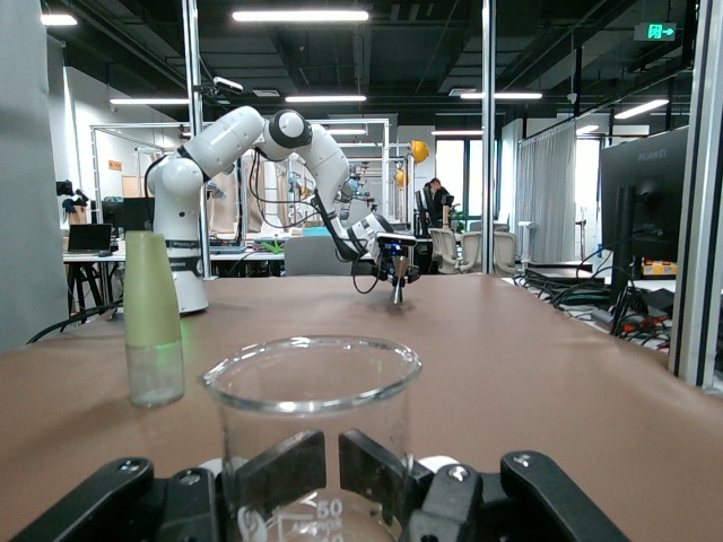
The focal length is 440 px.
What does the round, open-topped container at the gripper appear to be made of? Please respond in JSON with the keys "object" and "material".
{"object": "round, open-topped container", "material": "glass"}

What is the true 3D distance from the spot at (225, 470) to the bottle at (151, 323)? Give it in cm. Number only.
53.5

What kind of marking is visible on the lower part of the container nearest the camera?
White printed markings, including "50"

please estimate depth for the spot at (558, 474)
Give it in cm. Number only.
9.8

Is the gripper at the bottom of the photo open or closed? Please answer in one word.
Closed

